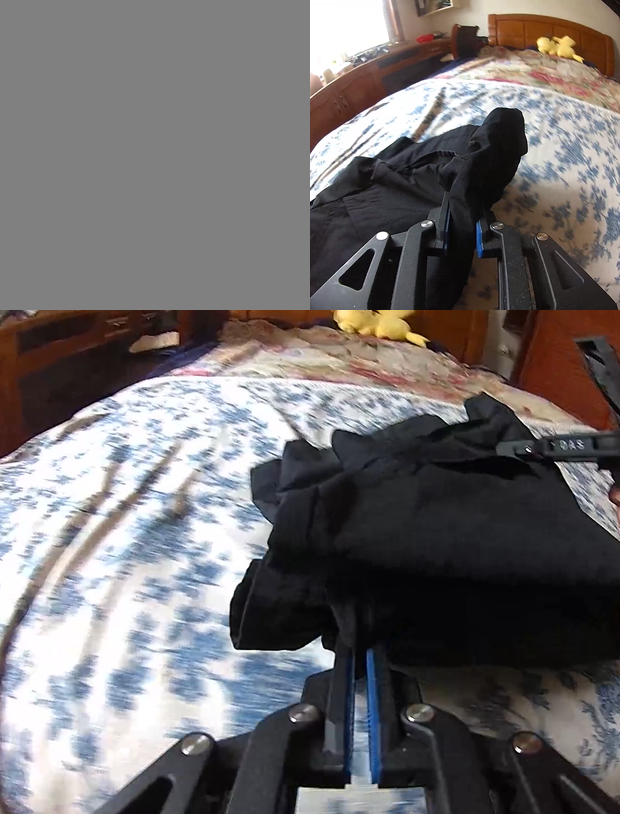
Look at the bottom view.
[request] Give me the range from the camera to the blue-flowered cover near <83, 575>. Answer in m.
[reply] 0.211 metres
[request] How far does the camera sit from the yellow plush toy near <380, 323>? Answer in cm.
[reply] 139.2 centimetres
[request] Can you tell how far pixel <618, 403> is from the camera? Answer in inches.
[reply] 6.2 inches
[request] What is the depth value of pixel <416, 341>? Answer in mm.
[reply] 1400 millimetres
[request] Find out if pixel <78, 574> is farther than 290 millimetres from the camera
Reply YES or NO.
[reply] NO
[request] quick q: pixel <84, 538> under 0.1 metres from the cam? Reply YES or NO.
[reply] NO
